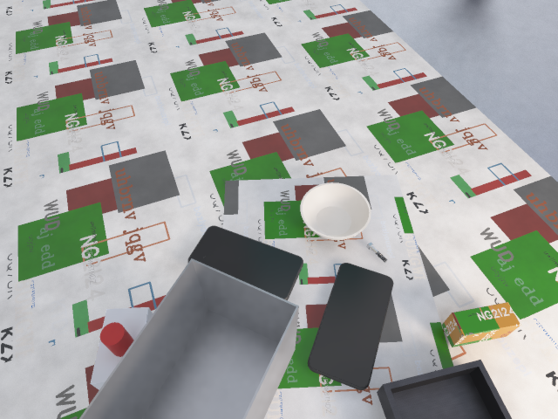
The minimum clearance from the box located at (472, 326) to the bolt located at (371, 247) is 103 mm.
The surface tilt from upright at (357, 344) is 90 deg.
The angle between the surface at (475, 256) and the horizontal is 0 deg.
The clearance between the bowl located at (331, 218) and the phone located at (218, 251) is 38 mm.
